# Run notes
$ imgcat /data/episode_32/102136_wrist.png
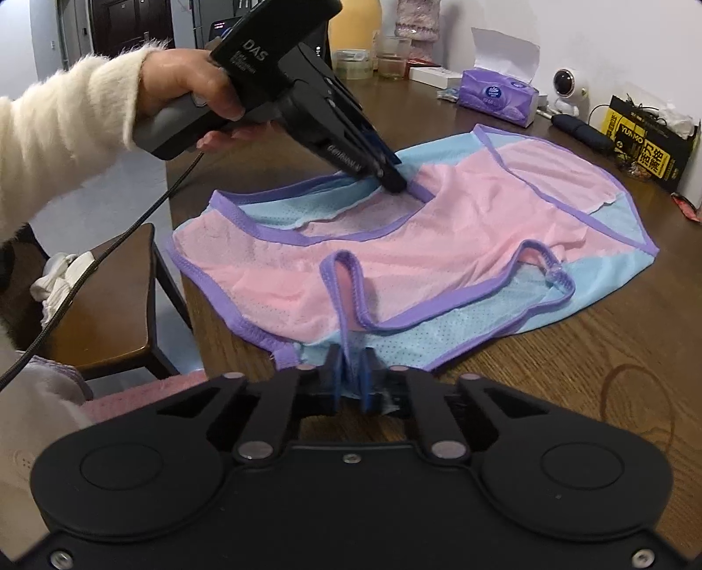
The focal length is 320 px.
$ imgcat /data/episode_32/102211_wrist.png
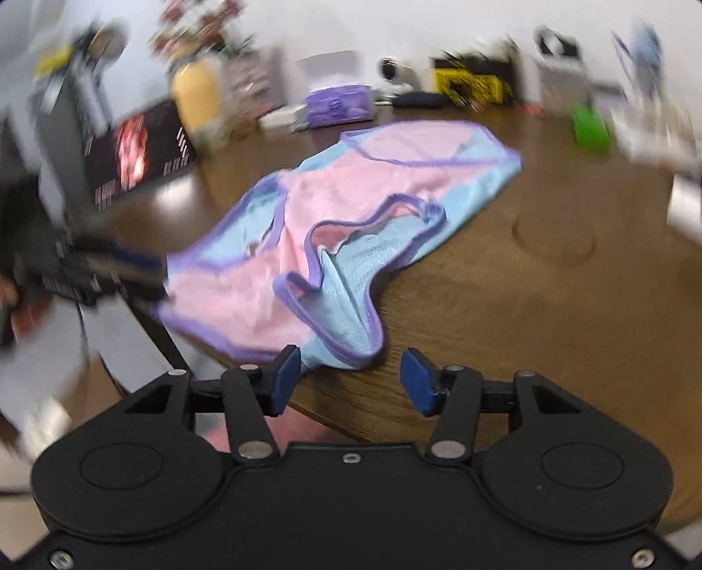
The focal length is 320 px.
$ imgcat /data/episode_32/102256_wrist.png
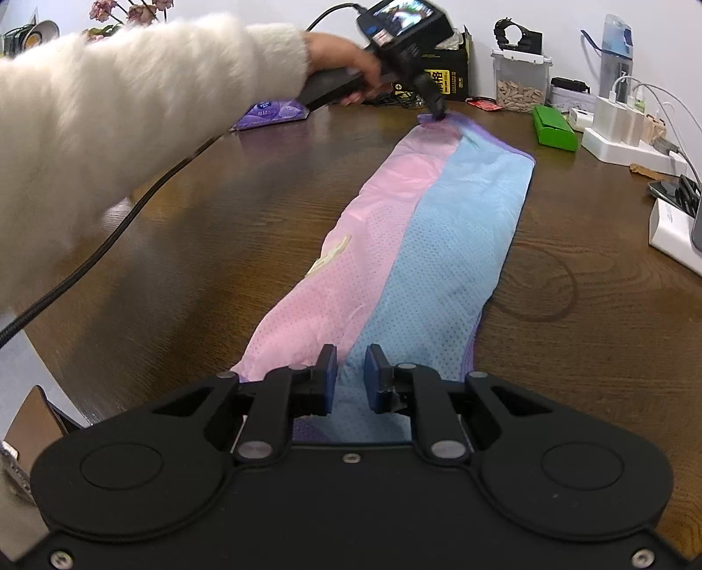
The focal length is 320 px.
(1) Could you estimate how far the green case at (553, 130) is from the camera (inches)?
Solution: 14 inches
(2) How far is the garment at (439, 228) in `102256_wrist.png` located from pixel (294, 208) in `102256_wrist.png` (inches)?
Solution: 5 inches
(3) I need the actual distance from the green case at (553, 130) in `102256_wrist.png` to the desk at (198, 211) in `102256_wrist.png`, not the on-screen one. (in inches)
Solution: 18 inches
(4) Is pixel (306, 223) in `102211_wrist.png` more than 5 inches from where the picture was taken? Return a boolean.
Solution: True
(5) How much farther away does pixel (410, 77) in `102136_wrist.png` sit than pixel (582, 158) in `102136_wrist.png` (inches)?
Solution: 11 inches
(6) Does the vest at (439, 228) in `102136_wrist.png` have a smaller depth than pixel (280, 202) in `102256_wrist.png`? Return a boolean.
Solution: True
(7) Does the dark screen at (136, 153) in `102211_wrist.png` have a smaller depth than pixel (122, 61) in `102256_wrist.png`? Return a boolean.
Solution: False
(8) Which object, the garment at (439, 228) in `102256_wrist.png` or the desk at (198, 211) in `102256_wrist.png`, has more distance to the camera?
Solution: The desk
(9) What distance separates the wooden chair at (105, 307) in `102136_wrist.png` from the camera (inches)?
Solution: 22 inches
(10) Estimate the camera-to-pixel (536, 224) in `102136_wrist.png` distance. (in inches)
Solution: 10 inches
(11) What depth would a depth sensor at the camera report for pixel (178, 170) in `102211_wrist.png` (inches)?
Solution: 25 inches
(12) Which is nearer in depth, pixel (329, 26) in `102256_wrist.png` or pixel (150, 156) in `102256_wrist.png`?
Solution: Pixel (150, 156) in `102256_wrist.png`
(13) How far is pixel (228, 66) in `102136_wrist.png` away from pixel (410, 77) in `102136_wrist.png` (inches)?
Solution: 26 inches
